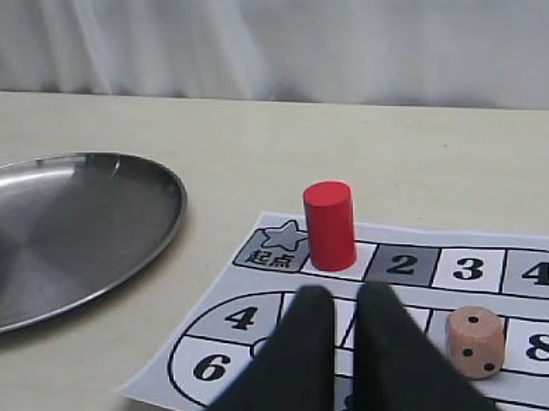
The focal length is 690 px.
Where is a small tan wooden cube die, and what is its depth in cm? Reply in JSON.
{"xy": [474, 338], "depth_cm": 37.9}
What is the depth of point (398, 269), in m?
0.483
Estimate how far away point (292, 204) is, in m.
0.579
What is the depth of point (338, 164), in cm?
63.7
